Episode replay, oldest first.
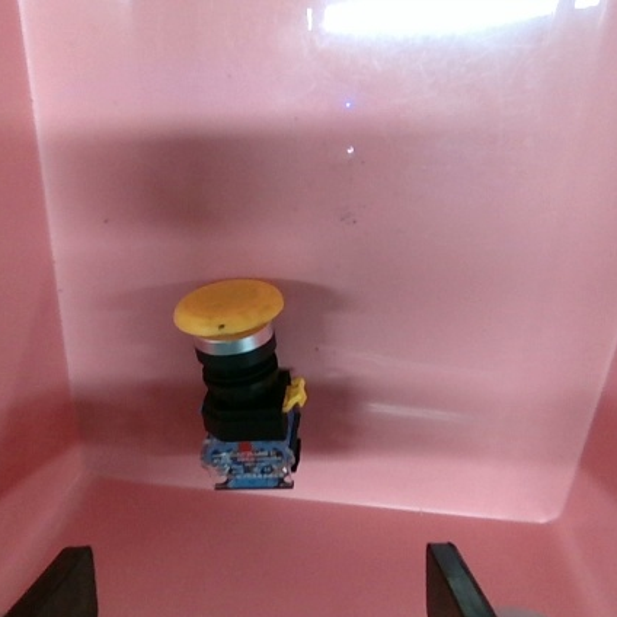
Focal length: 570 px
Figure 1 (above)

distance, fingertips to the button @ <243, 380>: 6.2 cm
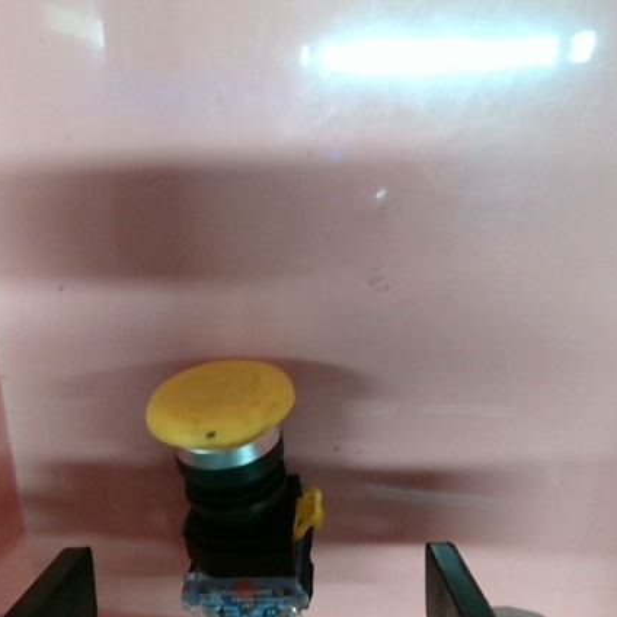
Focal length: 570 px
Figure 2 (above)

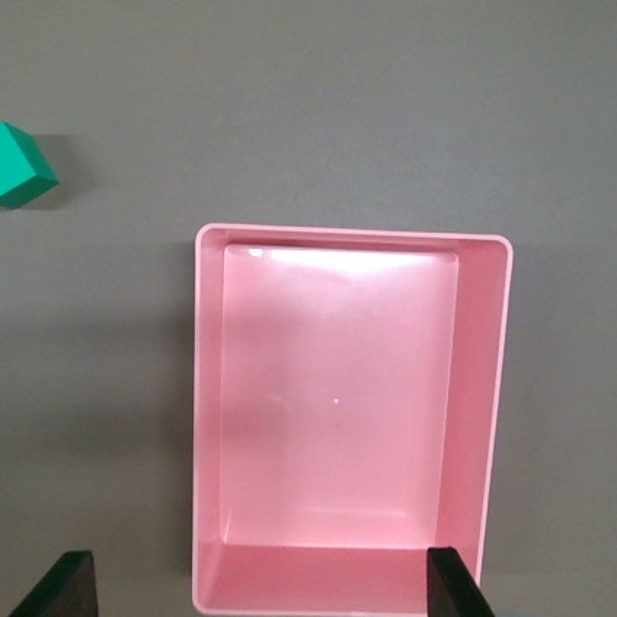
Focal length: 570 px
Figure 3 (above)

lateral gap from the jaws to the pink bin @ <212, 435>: 6.3 cm to the left
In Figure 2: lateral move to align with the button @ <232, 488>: 0.6 cm to the left
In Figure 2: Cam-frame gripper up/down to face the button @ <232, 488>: up
